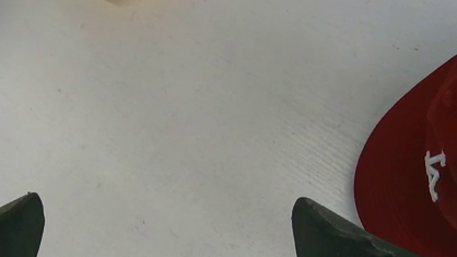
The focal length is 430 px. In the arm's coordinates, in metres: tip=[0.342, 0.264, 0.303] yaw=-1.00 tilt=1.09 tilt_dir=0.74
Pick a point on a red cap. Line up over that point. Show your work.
Red cap: pixel (444, 180)
Spot straight below the gripper: (268, 226)
Offset right in the picture ≈ 0.117 m
Offset up in the picture ≈ 0.021 m
Picture right, in the arm's axes = (cos(yaw), sin(yaw)) = (cos(-1.00), sin(-1.00)) = (0.540, -0.841)
Picture up, in the arm's axes = (-sin(yaw), cos(yaw)) = (0.841, 0.540)
Move = offset right · picture right + offset up · picture up = 0.117 · (0.540, -0.841) + 0.021 · (0.841, 0.540) = (0.081, -0.087) m
New position = tip + move = (0.342, 0.264) + (0.081, -0.087) = (0.423, 0.177) m
Distance to move = √(0.081² + (-0.087)²) = 0.119 m
Lined up before the move (within 0.02 m)? 0.119 ≥ 0.02, so no
